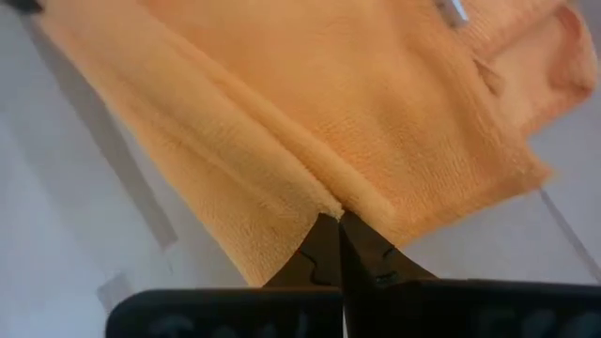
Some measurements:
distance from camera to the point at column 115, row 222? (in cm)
approx. 13 centimeters

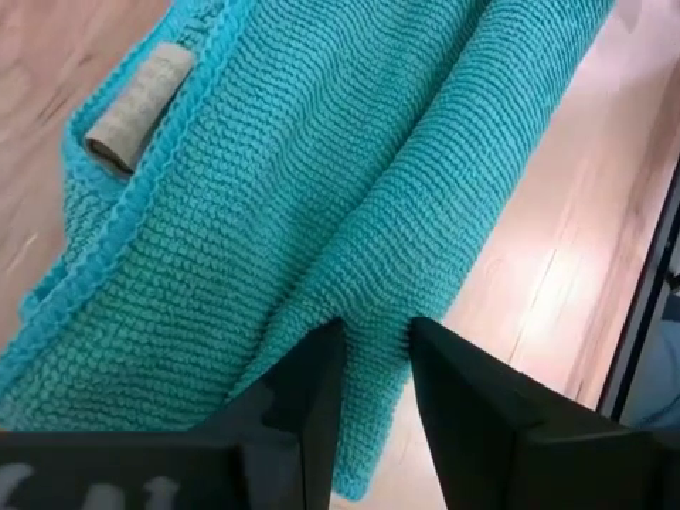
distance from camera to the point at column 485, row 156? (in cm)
approx. 12 centimeters

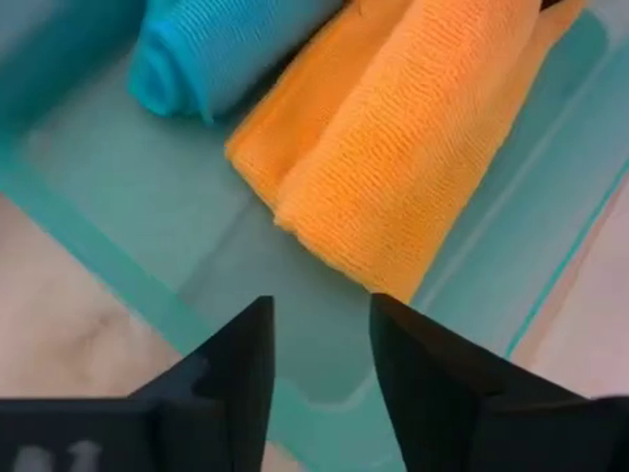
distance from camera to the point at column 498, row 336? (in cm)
approx. 18 centimeters

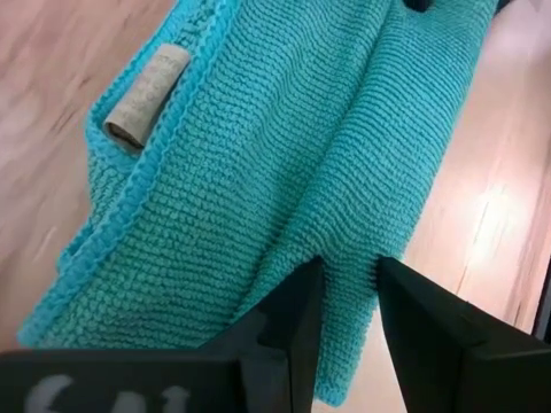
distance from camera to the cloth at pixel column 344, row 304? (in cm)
approx. 11 centimeters

